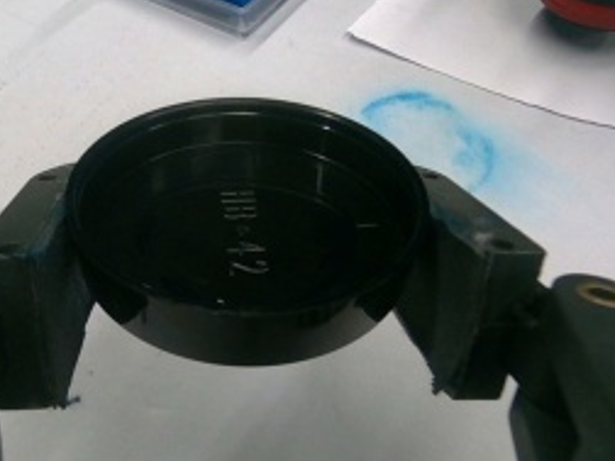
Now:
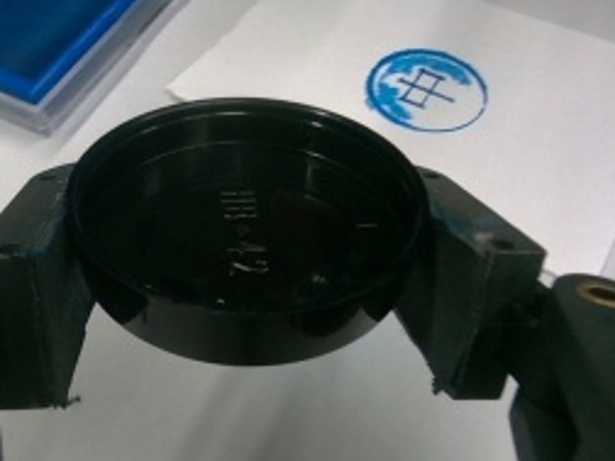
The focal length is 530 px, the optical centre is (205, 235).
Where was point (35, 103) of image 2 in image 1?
[241, 6]
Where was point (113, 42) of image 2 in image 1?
out of view
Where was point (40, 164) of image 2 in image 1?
[238, 59]
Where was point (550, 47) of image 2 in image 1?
out of view
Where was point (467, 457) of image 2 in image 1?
out of view
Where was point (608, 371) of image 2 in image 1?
on the gripper
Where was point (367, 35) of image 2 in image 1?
out of view
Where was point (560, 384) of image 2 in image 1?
on the gripper
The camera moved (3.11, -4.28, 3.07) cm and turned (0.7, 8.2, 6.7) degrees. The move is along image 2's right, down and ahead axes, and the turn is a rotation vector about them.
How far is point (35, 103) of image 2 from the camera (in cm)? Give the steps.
In image 1: (241, 6)
Lens distortion: small
Corrected for the turn = (241, 6) rotated by (-0.7, -8.2, -6.7) degrees = (139, 15)
Parallax in x = 139 - 35 = 104 px
Pixels from centre = 139 - 205 = -66 px
Depth = (focal length * move right - pixels from centre * move ahead) / parallax = (530 * 3.11 - (-66) * 3.07) / 104 = (1648.3 - (-202.62)) / 104 = 1850.92 / 104 = 17.8 cm
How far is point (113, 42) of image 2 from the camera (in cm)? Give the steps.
In image 1: out of view, so can't triangulate
Depth by eye ≈ 19.6 cm
